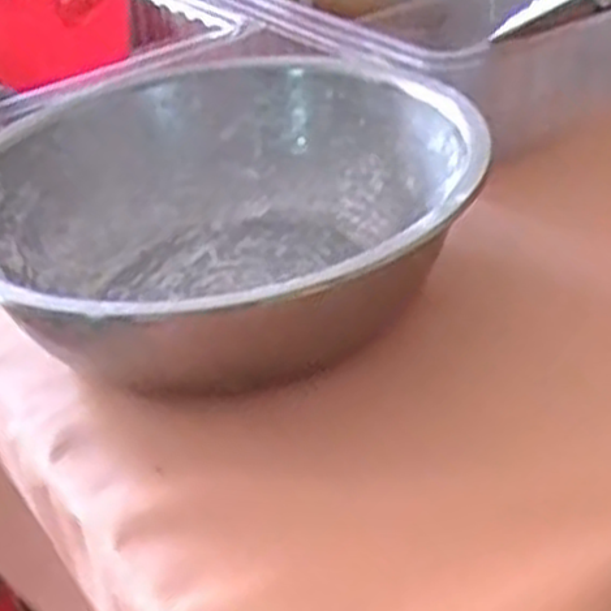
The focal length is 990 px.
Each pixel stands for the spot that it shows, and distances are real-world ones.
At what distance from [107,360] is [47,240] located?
6.63 inches

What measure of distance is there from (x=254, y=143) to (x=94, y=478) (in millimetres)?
335

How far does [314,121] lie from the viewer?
0.75 meters

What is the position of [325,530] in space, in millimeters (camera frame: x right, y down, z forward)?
(10, 110, 483)

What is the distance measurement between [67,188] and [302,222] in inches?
7.09

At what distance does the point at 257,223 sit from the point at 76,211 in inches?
5.39

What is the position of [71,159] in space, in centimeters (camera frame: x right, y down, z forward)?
(-17.6, -11.0, 74.2)

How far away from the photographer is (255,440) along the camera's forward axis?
537 mm

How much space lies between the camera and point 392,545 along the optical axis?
1.543 feet

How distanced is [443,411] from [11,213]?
34.2cm

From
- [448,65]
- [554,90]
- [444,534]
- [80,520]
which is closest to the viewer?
[444,534]

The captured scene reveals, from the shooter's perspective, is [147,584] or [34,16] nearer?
[147,584]

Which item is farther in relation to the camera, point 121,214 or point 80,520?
point 121,214

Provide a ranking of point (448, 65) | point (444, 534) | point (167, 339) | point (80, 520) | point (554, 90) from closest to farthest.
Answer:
point (444, 534), point (80, 520), point (167, 339), point (448, 65), point (554, 90)

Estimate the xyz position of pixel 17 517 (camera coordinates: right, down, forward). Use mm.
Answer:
(-291, 215, 1003)

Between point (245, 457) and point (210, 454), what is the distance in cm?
2.0

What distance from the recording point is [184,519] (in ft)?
1.65

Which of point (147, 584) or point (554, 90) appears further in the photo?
point (554, 90)

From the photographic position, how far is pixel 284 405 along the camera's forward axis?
554 mm

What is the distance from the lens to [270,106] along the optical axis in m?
0.76

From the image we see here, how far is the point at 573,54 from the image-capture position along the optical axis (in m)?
0.79

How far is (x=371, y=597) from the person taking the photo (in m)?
0.45

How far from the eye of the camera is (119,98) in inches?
29.30
